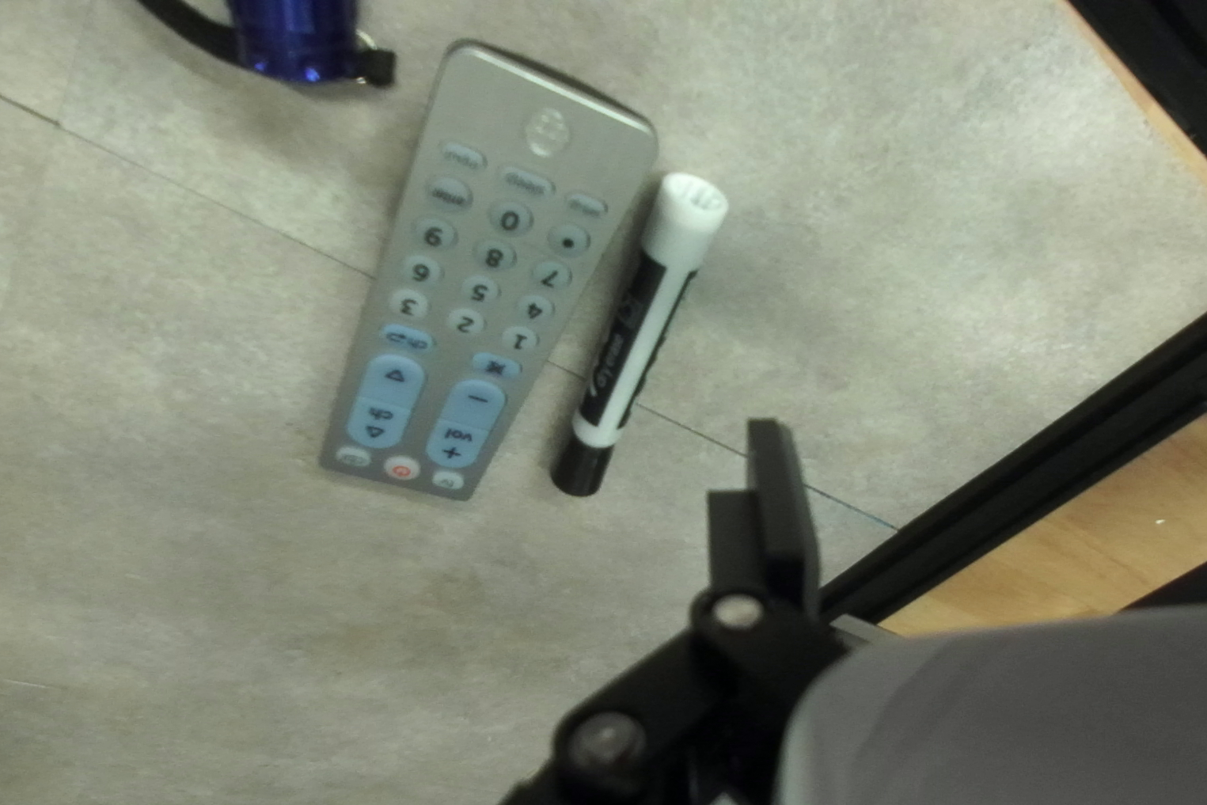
width check, the remote at (489, 270) vs 7cm: is it wider
True or false?
Answer: false
How far from the camera would you say the marker at (631, 339) is in centimetres?
Answer: 24.5cm
how far away is the remote at (489, 270) from the camera in this shot
(Unit: centimetres)
Answer: 21.3cm
